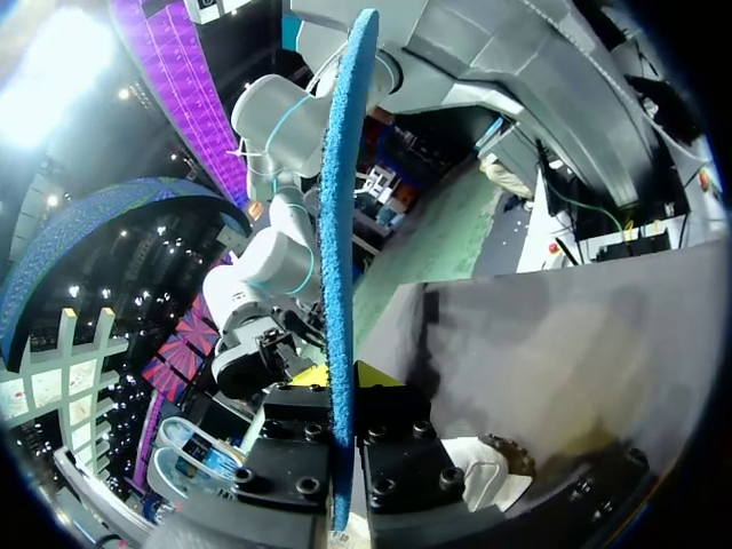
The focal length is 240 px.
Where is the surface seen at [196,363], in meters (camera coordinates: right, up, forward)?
(-5.089, -2.824, 6.029)

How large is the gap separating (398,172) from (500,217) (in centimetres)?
389.0

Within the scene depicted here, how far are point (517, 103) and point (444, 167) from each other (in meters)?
4.916

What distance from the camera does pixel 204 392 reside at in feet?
19.515

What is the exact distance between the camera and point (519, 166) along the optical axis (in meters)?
0.856

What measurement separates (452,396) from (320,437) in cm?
35.0

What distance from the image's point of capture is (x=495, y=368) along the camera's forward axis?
0.290 meters

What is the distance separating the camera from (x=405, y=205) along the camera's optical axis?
582.7 centimetres

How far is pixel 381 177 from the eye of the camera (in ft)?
19.045

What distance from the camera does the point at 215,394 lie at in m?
6.112

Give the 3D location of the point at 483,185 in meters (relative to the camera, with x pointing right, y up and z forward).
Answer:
(1.586, 1.108, 2.622)

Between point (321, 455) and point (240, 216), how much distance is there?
6952mm

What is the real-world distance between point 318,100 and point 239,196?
281.37 inches

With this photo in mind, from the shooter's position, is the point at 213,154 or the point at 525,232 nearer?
the point at 525,232

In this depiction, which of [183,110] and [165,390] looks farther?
[165,390]

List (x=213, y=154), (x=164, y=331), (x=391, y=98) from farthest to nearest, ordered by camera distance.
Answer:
(x=164, y=331) → (x=213, y=154) → (x=391, y=98)

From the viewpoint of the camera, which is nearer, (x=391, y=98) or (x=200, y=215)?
(x=391, y=98)

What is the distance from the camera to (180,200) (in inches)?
151.93

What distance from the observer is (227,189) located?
18.727 ft

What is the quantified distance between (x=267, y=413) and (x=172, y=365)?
28.507 feet

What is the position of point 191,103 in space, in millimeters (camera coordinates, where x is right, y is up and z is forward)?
(-3049, 3128, 2808)

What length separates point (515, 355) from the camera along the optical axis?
0.270 metres

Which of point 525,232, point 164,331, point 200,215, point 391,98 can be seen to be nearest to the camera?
point 391,98
